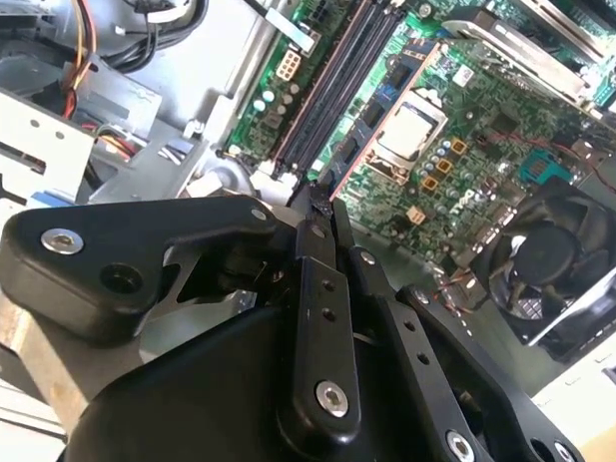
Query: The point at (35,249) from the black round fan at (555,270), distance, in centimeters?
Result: 28 cm
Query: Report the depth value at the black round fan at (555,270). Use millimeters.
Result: 252 mm
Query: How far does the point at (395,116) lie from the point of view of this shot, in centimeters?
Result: 31 cm
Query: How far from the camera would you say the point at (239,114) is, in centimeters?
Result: 31 cm
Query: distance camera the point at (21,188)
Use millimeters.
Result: 176 mm
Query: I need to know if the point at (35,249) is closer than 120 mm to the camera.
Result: Yep
